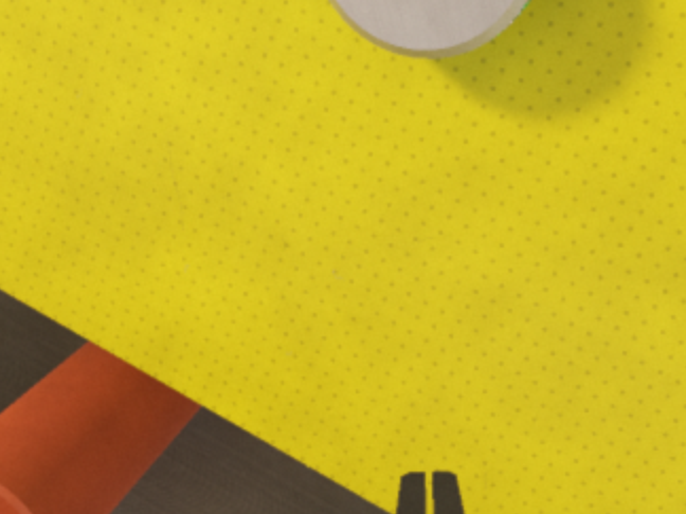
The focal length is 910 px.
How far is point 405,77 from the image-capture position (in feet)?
1.197

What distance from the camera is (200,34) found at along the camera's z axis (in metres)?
0.387

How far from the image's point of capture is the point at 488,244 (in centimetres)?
38.2

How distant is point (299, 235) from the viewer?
0.410 metres

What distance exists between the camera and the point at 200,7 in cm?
38.2

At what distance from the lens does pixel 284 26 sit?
0.373 m

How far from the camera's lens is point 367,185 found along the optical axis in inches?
15.32

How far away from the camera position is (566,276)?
1.234ft

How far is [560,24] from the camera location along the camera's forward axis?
0.336m
